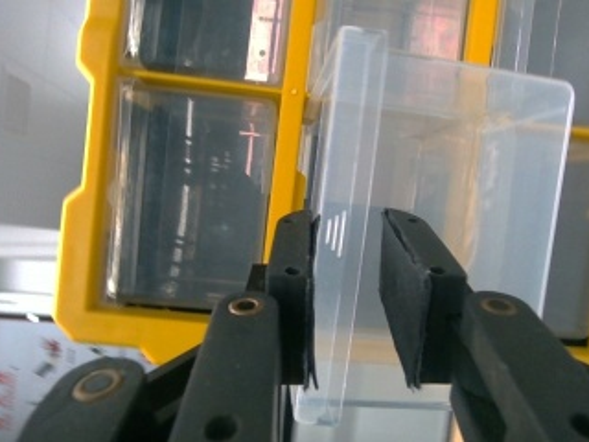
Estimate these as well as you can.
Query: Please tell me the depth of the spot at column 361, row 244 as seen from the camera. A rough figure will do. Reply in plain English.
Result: About 93 mm.
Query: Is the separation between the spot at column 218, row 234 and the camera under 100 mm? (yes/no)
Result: no
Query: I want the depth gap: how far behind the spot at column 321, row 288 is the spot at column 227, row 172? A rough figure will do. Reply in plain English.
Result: Approximately 118 mm.
